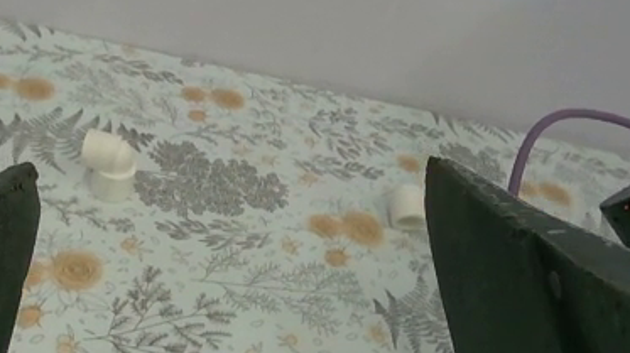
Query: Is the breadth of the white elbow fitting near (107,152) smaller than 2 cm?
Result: no
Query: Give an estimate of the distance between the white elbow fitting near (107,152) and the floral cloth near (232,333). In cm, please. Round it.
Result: 18 cm
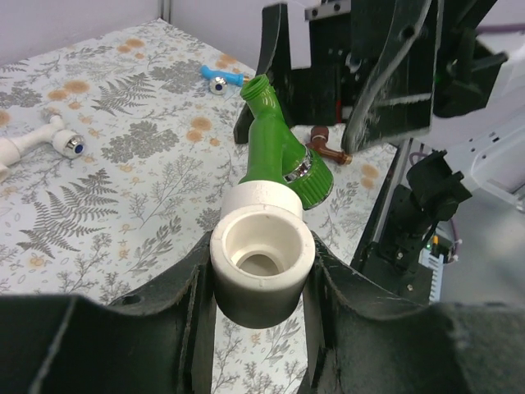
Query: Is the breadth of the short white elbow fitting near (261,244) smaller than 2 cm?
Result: no
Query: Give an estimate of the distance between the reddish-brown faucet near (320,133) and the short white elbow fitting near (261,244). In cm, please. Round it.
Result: 56 cm
